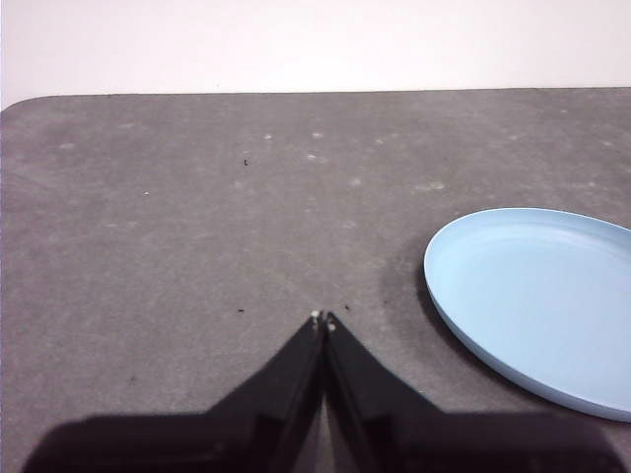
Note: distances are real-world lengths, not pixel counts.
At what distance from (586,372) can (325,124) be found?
1.506ft

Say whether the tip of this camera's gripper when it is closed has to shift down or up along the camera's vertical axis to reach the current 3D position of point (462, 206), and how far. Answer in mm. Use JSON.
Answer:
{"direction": "up", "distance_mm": 57}

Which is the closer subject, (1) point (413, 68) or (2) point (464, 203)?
(2) point (464, 203)

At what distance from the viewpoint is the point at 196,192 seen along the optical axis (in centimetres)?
44.7

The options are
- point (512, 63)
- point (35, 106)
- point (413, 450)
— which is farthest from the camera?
point (512, 63)

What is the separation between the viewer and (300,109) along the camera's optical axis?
0.679 m

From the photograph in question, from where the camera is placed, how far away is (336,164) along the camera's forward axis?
0.517 meters

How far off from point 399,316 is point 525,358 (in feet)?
0.261

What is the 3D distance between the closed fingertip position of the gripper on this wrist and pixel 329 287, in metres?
0.197

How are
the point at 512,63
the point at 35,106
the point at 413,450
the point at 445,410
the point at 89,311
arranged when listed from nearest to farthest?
1. the point at 413,450
2. the point at 445,410
3. the point at 89,311
4. the point at 35,106
5. the point at 512,63

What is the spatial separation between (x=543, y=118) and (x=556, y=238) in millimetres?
364

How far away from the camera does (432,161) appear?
20.83 inches

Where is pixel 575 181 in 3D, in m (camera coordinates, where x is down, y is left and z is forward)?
(-0.061, -0.275, 0.492)

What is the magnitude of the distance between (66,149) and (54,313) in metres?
0.302

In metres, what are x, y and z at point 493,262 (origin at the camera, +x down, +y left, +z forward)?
(0.020, -0.133, 0.351)

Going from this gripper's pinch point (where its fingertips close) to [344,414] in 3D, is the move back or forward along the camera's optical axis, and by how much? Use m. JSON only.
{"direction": "back", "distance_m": 0.043}

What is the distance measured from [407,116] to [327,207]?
302mm

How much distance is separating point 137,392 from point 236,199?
22.6 centimetres

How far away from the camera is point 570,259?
355 millimetres

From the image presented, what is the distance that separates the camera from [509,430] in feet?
0.178

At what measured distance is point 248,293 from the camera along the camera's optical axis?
12.64 inches

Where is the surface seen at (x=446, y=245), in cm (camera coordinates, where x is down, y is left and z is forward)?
(0.7, -9.5, 34.5)

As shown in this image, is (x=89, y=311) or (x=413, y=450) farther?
(x=89, y=311)

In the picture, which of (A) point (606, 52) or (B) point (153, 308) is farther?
(A) point (606, 52)

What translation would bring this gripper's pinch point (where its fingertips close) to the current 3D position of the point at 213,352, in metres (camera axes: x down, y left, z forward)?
(0.043, 0.067, 0.141)

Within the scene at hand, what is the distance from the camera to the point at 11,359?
26.5 centimetres

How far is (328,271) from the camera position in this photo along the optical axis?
34.5cm
